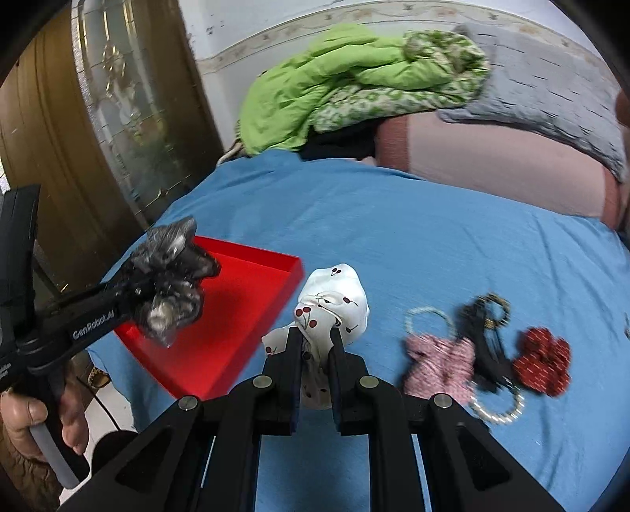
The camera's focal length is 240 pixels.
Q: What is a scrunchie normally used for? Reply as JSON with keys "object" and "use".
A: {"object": "scrunchie", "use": "tying back hair"}
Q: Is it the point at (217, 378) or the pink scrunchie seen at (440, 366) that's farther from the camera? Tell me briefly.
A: The point at (217, 378), by depth.
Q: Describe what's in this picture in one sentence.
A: Black grippers, one of them hand-held, are working over a blue cloth with several hair accessories and a square container on it, with bedding piled on a sofa behind.
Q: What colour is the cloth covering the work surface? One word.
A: Blue
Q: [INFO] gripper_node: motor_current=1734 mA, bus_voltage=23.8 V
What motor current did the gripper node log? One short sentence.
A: The logged motor current was 1734 mA.
